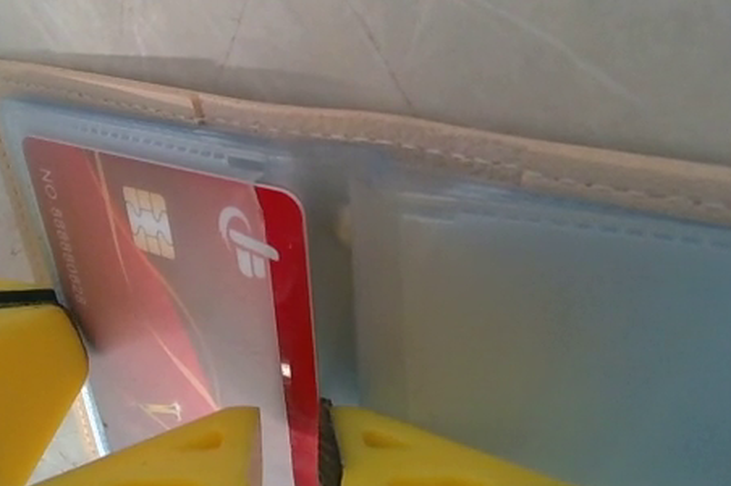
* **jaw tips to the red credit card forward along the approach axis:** 1.8 centimetres
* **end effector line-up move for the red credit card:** 1.8 centimetres to the left; 1.9 centimetres up
